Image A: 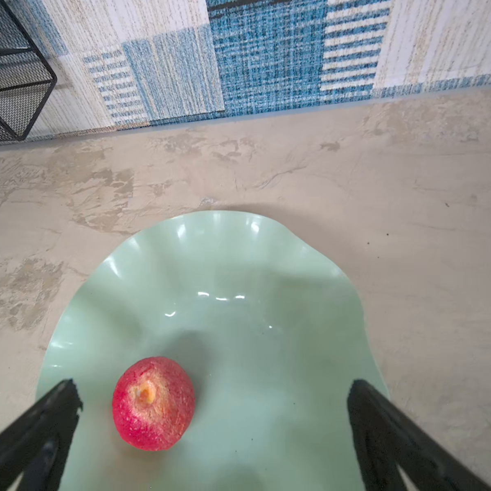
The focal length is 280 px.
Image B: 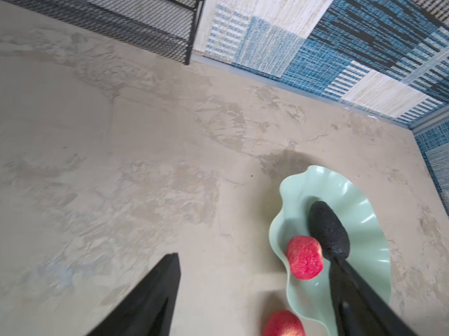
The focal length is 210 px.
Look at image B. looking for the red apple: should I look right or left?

Right

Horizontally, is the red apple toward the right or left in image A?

Left

